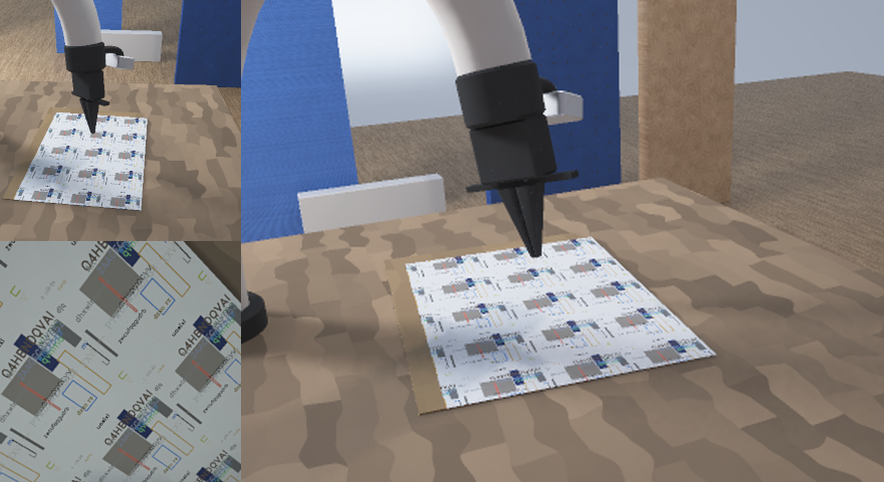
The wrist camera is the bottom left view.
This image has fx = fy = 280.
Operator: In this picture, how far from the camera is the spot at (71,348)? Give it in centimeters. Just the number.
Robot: 14.8
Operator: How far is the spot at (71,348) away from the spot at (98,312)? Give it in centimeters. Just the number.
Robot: 2.3
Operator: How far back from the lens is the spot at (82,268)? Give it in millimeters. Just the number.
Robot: 143
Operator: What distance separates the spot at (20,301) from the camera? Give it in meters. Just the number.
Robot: 0.141
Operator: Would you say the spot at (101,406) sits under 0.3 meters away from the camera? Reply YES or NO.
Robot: YES
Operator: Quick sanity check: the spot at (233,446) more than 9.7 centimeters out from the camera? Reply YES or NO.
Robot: YES
